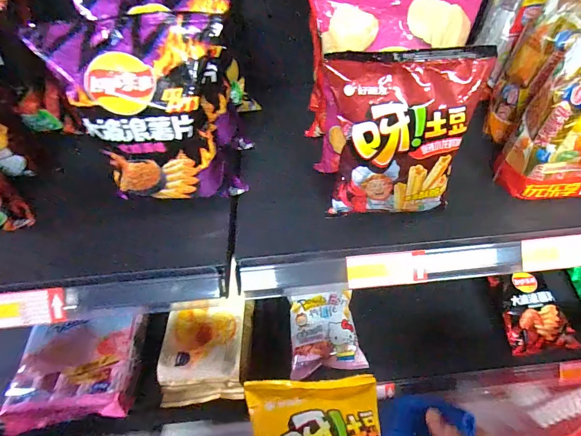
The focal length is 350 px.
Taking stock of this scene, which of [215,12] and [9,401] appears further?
[9,401]

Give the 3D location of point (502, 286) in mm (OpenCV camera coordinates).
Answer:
(396, 127, 612)

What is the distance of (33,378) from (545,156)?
78.6 centimetres

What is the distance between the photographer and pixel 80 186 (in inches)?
21.22

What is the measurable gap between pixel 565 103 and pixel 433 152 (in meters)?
0.13

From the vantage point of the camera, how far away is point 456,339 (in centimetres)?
67.6

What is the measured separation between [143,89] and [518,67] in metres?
0.42

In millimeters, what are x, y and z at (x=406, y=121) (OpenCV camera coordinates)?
(107, -88, 311)

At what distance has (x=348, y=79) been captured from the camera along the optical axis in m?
0.30

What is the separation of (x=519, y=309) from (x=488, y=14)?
0.49 metres

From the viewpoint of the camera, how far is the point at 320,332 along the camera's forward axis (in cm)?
60.3

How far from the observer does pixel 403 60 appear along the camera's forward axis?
30.2 centimetres

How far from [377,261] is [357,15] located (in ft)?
0.84

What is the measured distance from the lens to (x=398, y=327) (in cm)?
75.4

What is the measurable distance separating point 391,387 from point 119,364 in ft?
1.48

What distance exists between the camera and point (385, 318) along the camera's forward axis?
0.77 m

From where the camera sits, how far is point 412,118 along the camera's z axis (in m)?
0.31

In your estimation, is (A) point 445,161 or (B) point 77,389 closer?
(A) point 445,161

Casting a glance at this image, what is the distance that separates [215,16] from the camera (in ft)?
1.30

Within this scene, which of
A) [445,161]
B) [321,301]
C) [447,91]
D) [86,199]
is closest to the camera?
[447,91]

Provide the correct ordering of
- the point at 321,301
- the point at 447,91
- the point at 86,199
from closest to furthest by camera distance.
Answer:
the point at 447,91 < the point at 86,199 < the point at 321,301

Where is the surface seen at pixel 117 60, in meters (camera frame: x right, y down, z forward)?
(-0.156, -0.144, 0.339)

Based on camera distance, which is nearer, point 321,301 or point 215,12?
point 215,12
